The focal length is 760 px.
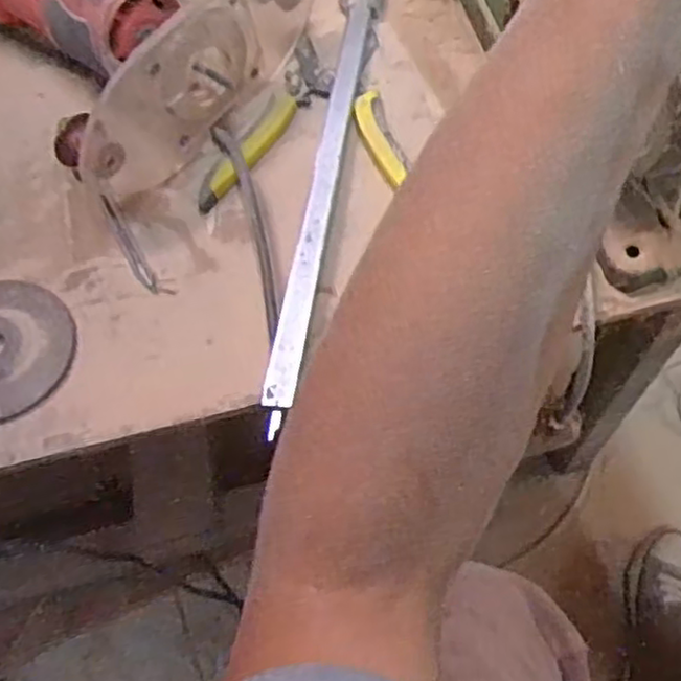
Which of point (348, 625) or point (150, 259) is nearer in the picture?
point (348, 625)

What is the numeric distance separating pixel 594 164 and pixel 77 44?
39.3 centimetres

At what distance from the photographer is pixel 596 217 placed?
0.214m

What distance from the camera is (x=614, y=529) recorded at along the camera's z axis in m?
1.052

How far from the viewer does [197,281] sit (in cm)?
47.4

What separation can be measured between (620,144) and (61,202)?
395mm

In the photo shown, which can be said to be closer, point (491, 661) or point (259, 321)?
point (259, 321)

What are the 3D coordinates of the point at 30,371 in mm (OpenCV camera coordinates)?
(-177, 18, 456)

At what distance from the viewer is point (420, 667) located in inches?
8.73

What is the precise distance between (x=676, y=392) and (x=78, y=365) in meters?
0.931

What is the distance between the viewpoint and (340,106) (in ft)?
1.653

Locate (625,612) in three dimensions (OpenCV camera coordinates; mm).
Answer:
(391, 374, 1006)

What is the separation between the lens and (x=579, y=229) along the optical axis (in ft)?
0.696

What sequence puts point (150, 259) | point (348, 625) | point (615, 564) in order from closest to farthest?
point (348, 625), point (150, 259), point (615, 564)

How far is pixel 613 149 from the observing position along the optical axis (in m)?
0.202

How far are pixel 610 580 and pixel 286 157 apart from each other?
0.819m

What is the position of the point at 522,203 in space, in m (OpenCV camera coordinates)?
(0.049, -0.037, 0.200)

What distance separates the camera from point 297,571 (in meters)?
0.225

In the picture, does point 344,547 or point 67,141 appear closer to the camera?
point 344,547

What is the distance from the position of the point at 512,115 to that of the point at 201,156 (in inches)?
13.47

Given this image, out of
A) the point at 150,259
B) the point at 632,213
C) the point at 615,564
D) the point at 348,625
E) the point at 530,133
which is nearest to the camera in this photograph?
the point at 530,133

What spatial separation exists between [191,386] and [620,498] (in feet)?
2.667

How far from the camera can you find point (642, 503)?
3.487ft
